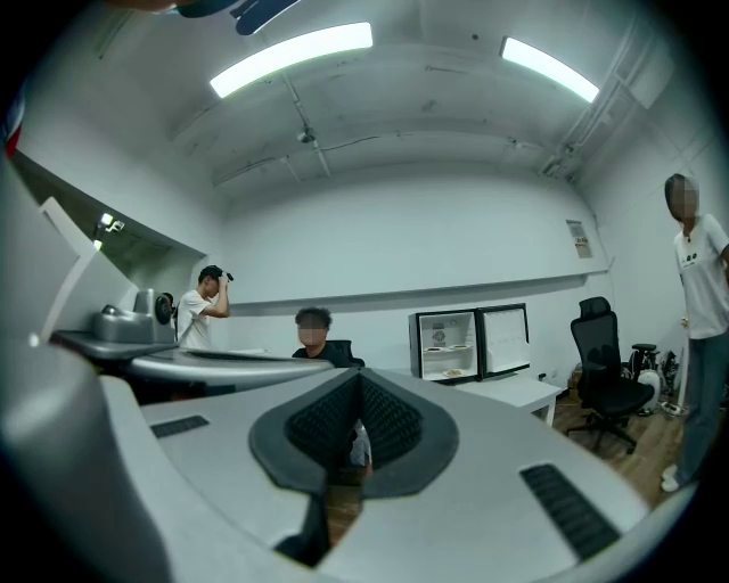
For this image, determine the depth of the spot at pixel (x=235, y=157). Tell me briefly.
It's roughly 166 cm from the lens.
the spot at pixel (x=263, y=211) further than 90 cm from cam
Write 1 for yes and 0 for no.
1
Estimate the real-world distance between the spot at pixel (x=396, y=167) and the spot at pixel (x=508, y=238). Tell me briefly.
Around 158 cm, point to point.
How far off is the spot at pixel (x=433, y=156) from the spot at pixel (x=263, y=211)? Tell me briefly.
It comes to 237 cm.
